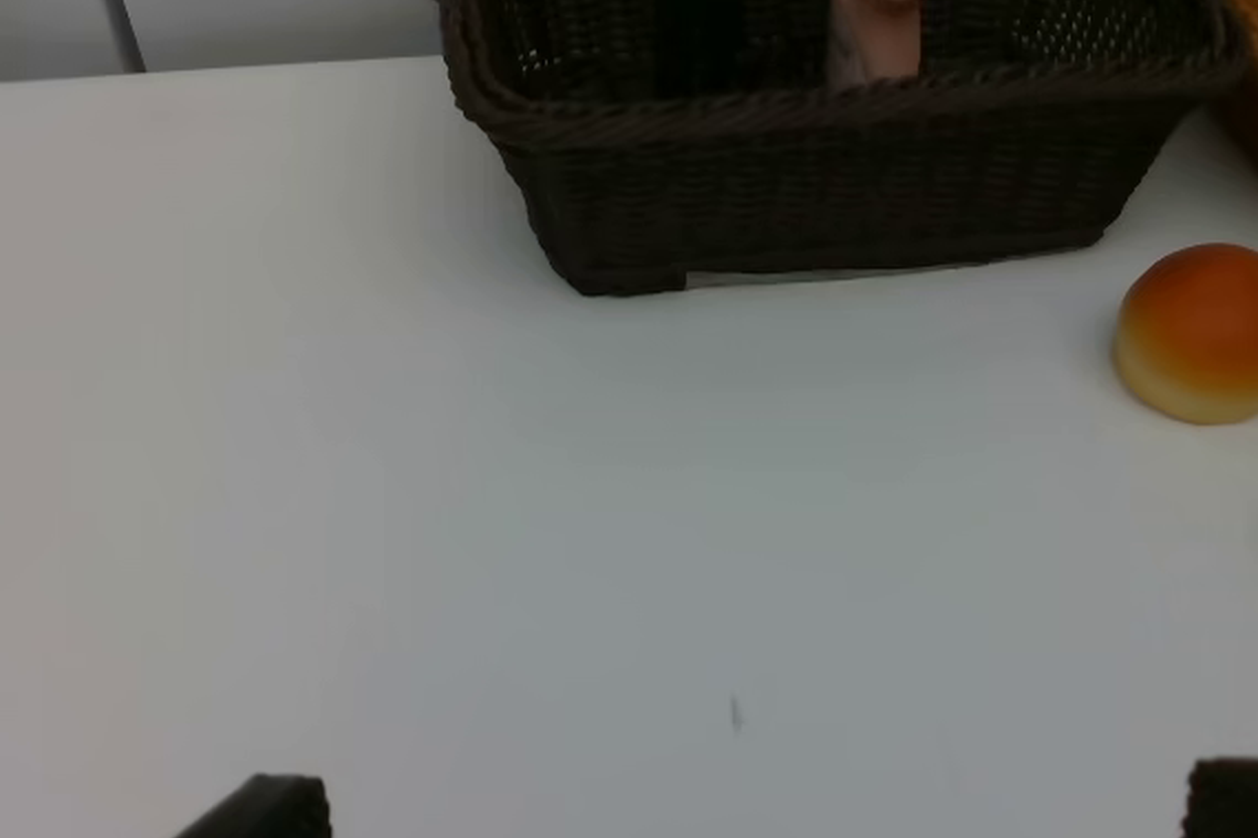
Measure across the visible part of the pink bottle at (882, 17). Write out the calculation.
Physical size ≈ 3.7 cm
Edges: (833, 15), (919, 19)
Apparent size = √((919 - 833)² + (19 - 15)²) = 86 px
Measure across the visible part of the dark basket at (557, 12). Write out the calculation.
Physical size ≈ 26.1 cm
Edges: (473, 120), (1179, 120)
Apparent size = 1179 - 473 = 706 px
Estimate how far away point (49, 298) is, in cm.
53.6
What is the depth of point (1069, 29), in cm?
62.3
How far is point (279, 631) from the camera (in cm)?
44.1
